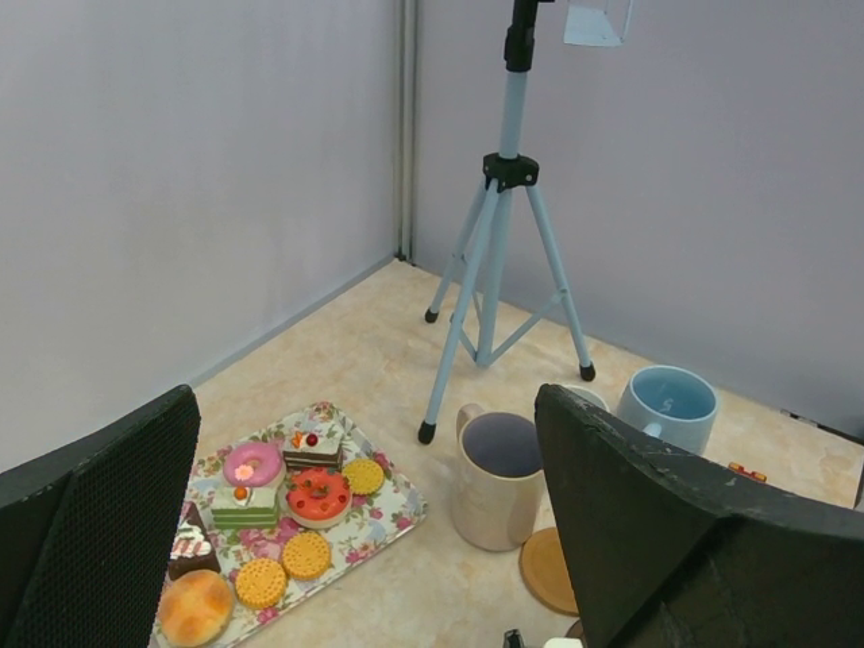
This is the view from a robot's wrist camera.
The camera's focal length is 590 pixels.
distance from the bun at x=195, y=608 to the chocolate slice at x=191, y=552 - 0.06 m
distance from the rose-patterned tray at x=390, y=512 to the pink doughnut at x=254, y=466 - 0.16 m
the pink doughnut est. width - 0.06 m
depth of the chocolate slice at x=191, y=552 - 0.55 m
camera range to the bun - 0.50 m
